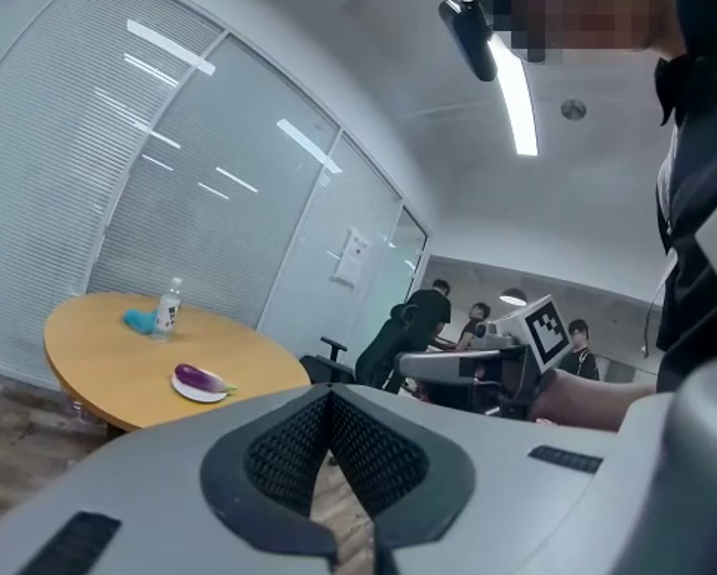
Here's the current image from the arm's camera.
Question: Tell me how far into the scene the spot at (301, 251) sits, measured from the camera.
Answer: Approximately 1.59m.

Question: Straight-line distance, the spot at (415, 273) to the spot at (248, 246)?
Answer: About 2.32m, straight-line.

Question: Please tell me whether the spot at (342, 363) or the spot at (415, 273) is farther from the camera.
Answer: The spot at (415, 273) sits farther back.

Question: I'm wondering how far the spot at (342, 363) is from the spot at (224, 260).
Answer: roughly 1.61m

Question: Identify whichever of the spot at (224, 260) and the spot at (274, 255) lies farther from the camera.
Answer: The spot at (274, 255), it's more distant.

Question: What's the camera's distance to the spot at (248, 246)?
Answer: 1.28m from the camera.

